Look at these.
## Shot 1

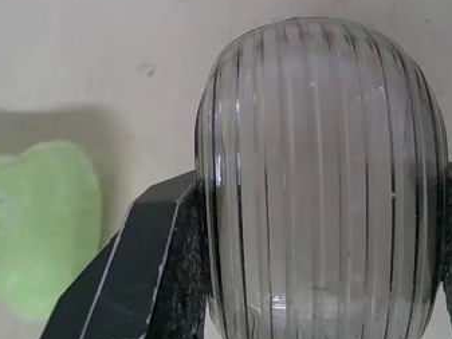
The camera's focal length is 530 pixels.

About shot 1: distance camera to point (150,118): 16.2 cm
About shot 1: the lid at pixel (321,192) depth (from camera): 8.2 cm
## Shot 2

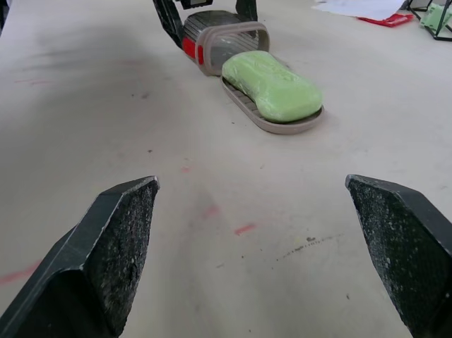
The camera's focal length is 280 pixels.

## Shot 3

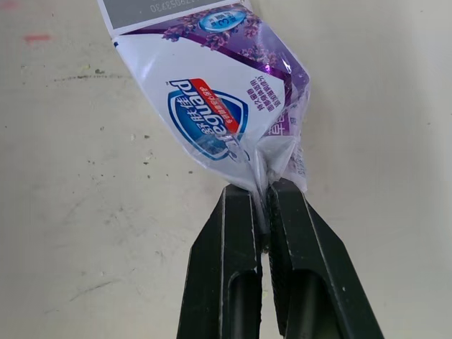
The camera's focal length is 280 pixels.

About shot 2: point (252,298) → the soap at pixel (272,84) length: 14.4 cm
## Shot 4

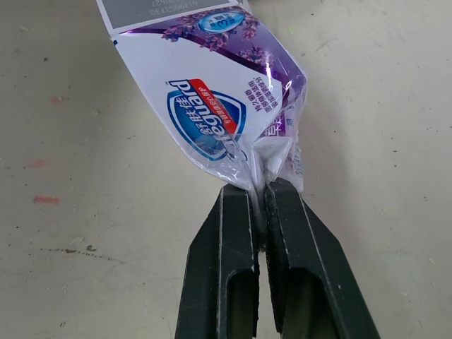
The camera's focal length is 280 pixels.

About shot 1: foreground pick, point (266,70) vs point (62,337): point (62,337)
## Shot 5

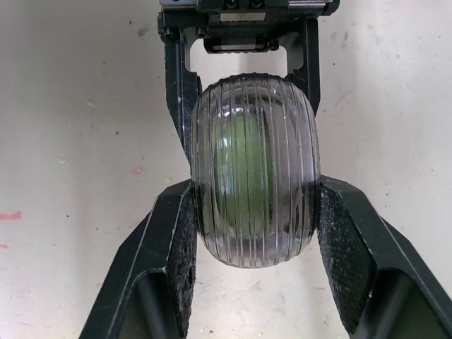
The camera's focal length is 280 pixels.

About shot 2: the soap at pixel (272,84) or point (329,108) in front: the soap at pixel (272,84)
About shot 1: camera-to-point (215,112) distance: 8.9 cm
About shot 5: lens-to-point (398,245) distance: 6.2 cm
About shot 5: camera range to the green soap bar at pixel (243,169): 8.5 cm
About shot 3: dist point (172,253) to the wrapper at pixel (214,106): 8.3 cm
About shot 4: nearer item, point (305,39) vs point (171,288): point (171,288)
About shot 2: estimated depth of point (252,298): 11.0 cm
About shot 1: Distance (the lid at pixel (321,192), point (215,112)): 2.3 cm
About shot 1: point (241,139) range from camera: 8.5 cm
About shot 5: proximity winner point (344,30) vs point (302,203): point (302,203)
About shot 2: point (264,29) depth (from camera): 25.8 cm
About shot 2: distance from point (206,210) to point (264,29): 19.8 cm
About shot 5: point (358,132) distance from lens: 19.8 cm
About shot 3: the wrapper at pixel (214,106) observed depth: 10.4 cm
